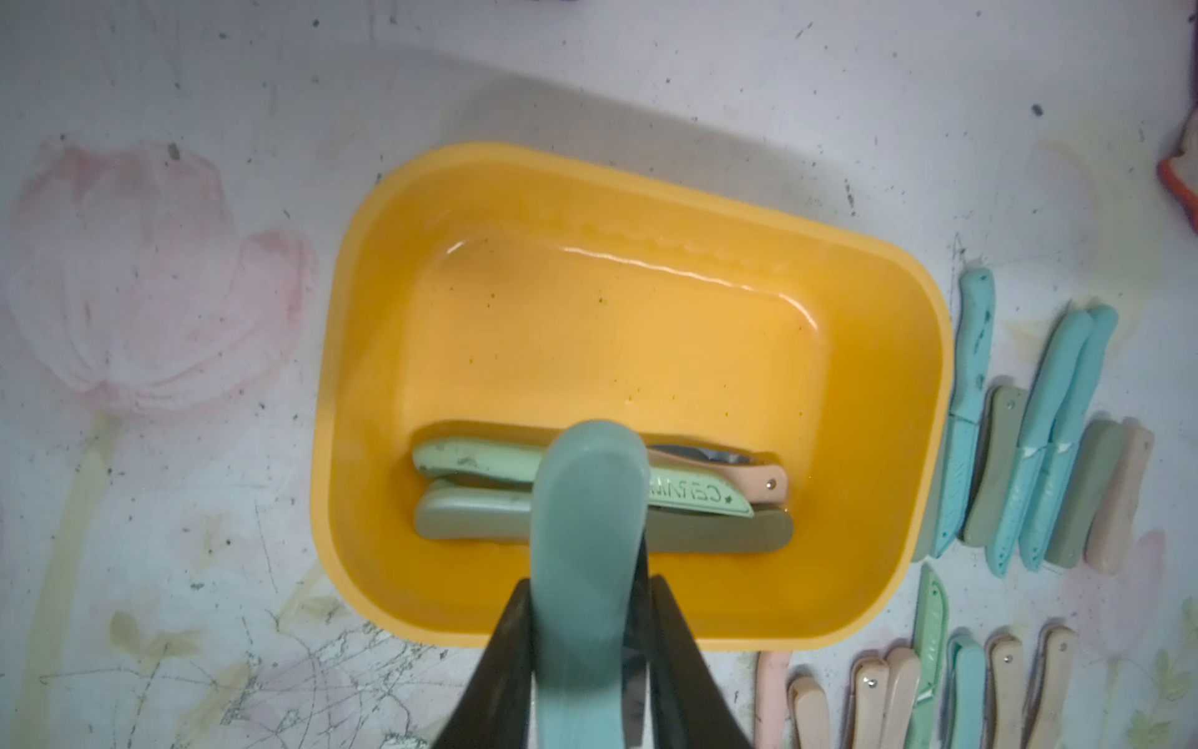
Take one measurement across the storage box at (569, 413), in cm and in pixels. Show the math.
True size: about 24.2 cm
Endpoints: (322, 366), (929, 483)
Apparent size = sqrt((929 - 322)^2 + (483 - 366)^2) = 618 px
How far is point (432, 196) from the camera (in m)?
0.142
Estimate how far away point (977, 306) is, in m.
0.249
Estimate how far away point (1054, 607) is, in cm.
30.1
